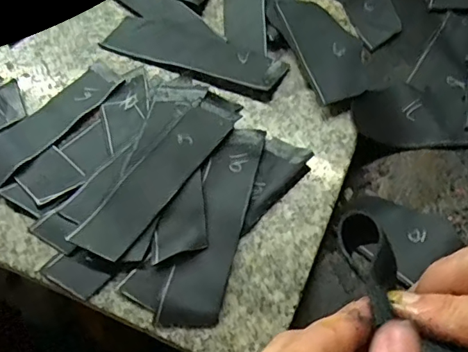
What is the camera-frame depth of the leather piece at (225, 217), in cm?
27.3
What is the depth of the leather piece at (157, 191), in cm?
28.4
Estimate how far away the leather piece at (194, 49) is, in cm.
33.5
